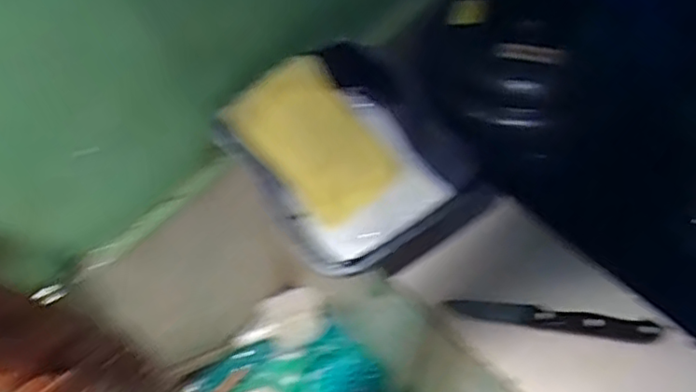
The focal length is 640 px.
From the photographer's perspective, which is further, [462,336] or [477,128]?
[477,128]

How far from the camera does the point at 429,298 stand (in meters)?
0.578

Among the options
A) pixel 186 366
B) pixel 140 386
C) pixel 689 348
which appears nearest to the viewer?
pixel 140 386

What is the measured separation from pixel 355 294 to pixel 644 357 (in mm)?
417

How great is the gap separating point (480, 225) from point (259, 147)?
216 mm

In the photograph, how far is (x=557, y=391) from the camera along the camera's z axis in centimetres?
52.2

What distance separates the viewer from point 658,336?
1.756 ft

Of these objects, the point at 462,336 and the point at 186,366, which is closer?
the point at 462,336

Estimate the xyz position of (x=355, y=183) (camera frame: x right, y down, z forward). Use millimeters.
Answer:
(7, -12, 589)

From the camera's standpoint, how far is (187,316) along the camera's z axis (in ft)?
3.088

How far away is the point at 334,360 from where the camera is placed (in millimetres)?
892

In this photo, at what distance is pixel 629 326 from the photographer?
21.30 inches

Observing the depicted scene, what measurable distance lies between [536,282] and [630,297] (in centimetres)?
7.9

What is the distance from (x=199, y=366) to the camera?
875mm

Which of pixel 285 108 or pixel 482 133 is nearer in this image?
pixel 285 108

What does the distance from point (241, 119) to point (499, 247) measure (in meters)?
0.263

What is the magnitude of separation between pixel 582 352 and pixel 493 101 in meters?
0.256

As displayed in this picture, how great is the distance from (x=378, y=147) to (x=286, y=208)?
0.348 ft

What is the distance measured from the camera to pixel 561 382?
52.5cm

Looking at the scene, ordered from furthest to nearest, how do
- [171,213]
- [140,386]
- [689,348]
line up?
[171,213] > [689,348] > [140,386]

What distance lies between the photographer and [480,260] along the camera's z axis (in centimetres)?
58.8

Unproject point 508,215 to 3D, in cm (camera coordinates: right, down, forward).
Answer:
(15.1, 1.8, 60.1)

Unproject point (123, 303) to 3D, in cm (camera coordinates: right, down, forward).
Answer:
(-32.3, 15.5, 92.2)
